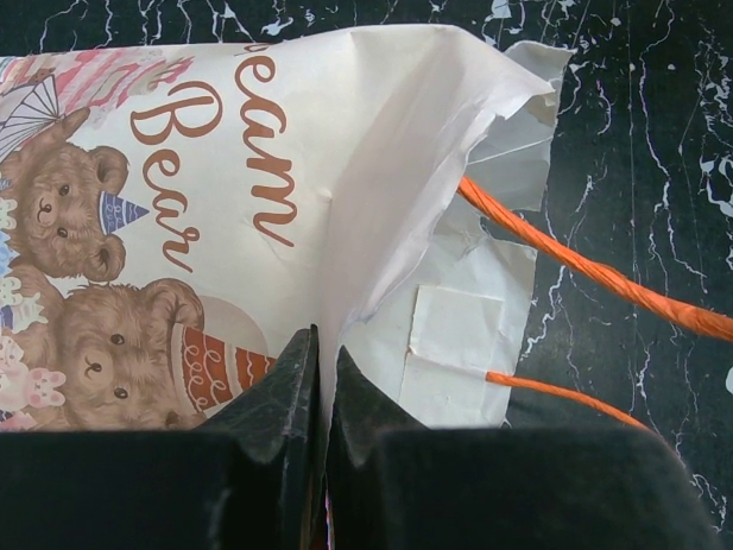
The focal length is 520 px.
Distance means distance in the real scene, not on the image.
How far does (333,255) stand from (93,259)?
0.276 ft

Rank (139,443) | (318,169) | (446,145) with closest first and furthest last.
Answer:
(139,443) → (446,145) → (318,169)

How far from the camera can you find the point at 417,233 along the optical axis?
0.12 m

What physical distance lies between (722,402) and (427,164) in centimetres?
29.1

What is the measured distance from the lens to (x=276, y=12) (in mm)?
352

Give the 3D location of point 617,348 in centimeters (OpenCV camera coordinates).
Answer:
(14.9, 4.4, 31.7)

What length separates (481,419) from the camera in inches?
11.38

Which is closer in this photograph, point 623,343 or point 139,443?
point 139,443

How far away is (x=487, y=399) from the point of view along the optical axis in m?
0.29

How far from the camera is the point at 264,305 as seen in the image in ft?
0.51

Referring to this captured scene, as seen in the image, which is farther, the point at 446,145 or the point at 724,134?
the point at 724,134

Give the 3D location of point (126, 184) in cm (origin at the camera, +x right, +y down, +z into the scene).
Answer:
(-7.8, -2.9, 16.0)

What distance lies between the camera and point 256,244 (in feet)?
0.51

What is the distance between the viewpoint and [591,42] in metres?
0.36

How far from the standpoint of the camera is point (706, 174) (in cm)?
34.7

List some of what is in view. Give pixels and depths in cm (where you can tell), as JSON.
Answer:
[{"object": "paper bag", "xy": [223, 141], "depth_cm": 15.1}, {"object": "orange cord handles", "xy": [639, 290]}]

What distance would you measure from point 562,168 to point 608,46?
9.9 centimetres
